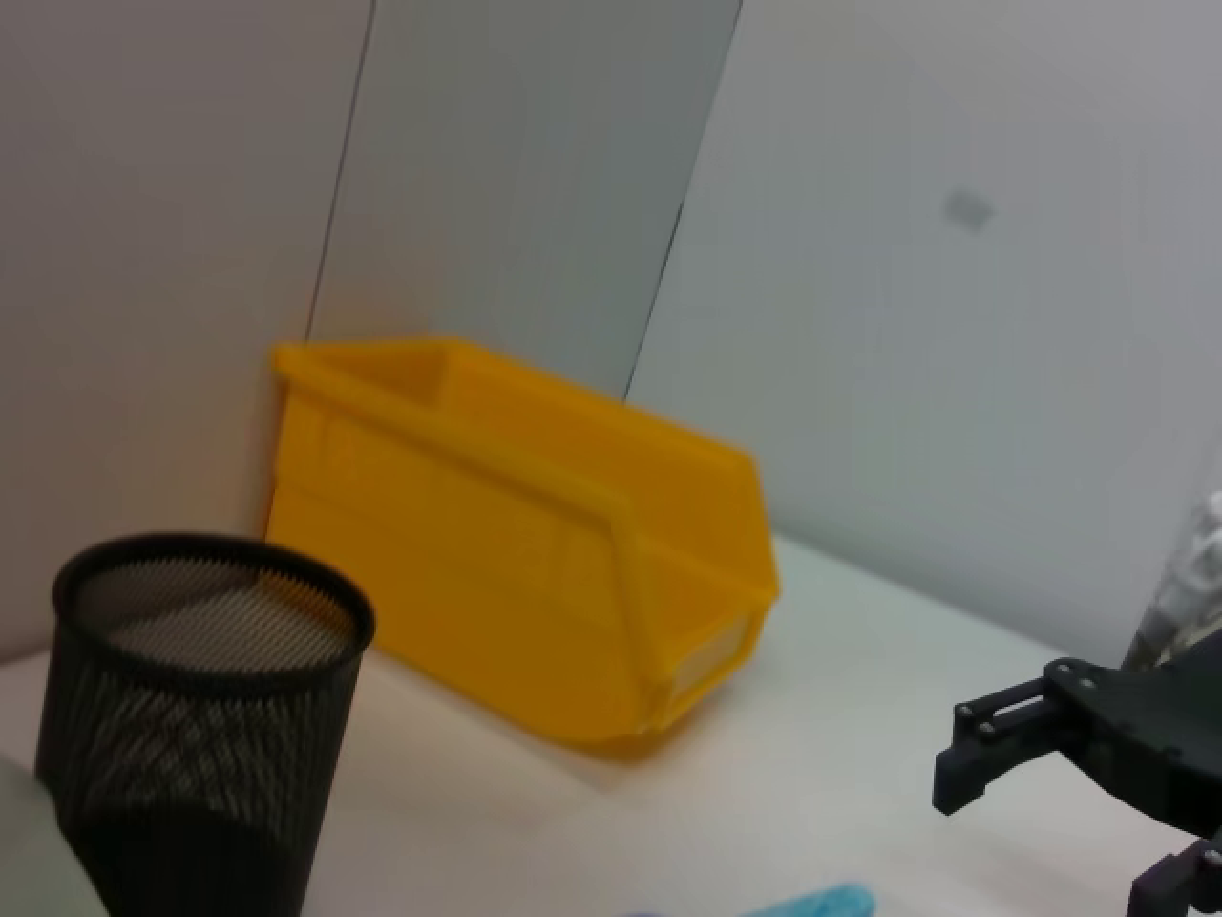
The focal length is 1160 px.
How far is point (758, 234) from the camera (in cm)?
85.5
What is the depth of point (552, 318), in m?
0.75
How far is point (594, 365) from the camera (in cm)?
84.2
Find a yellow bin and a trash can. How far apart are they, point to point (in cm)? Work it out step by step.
Yellow bin: pixel (558, 549), depth ≈ 45.8 cm
Trash can: pixel (172, 835), depth ≈ 29.7 cm
Difference across the image ≈ 11.0 cm
Depth difference = 45.8 - 29.7 = 16.1 cm
Distance = sqrt(difference across the image^2 + depth difference^2) = sqrt(11.0^2 + 16.1^2) = 19.5 cm
